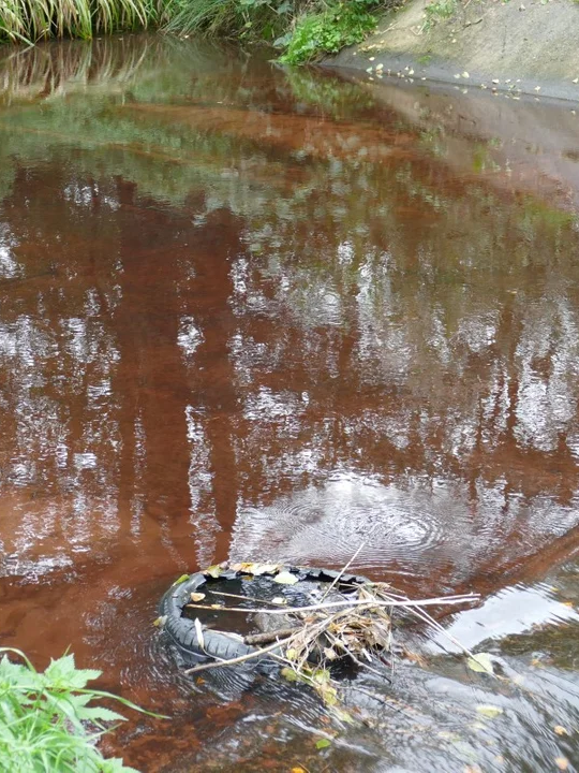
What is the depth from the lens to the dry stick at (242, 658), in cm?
296.9
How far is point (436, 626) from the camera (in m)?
3.115
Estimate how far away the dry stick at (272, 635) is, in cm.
303.1
